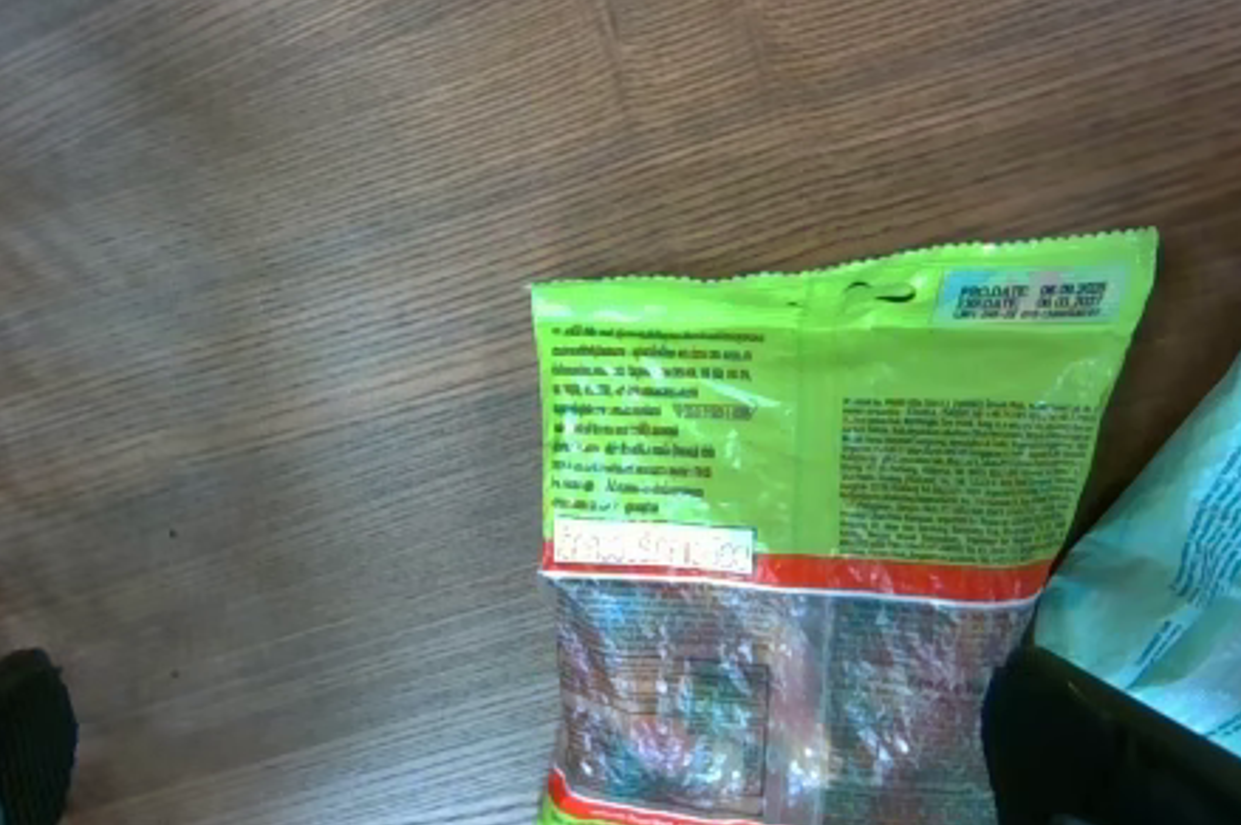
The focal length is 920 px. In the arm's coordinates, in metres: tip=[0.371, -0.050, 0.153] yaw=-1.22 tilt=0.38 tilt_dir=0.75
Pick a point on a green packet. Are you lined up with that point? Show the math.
Green packet: pixel (824, 428)
Where the gripper would land: (613, 458)
Gap right in the picture ≈ 0.050 m
Gap up in the picture ≈ 0.009 m
Picture right, in the arm's axes = (cos(yaw), sin(yaw)) = (cos(-1.22), sin(-1.22)) = (0.344, -0.939)
Picture up, in the arm's axes = (-sin(yaw), cos(yaw)) = (0.939, 0.344)
Move = gap right × picture right + gap up × picture up = 0.050 × (0.344, -0.939) + 0.009 × (0.939, 0.344) = (0.026, -0.044) m
Goal = tip + move = (0.371, -0.050) + (0.026, -0.044) = (0.397, -0.094) m
Distance to move = √(0.026² + (-0.044)²) = 0.051 m
Lined up (within 0.02 m)? 0.051 ≥ 0.02, so no
